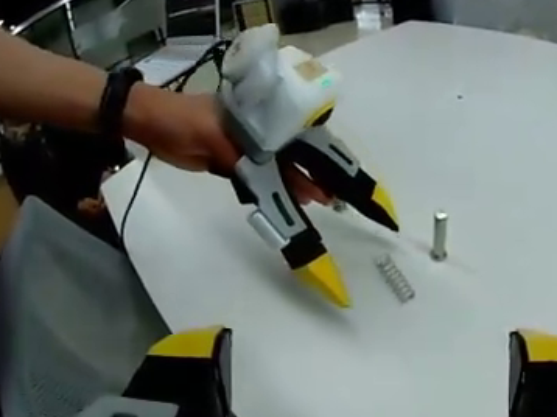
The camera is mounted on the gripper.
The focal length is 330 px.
### Say how far the spring seen at 392,276 is from the spot at pixel 465,241. Measure in mm. Leave out the unit.
85

### Quick check: how far is the spot at pixel 448,98 from the spot at pixel 467,171 (mm)? Leave out the unit.
226

### Work out how much farther the spot at pixel 251,0 lies from the camera than the spring seen at 392,276 does. Measure in mm. Leave out the unit.
4384

### The spot at pixel 448,98 is less than 250 millimetres from camera, true? Reply YES or NO.
NO

### How distant is the spot at pixel 467,217 from the spot at pixel 276,182 (mm)? Leave out the unit.
220

### Between the spot at pixel 251,0 and the spot at pixel 204,2, what's the distance (mm)? Leave out the unit.
5028

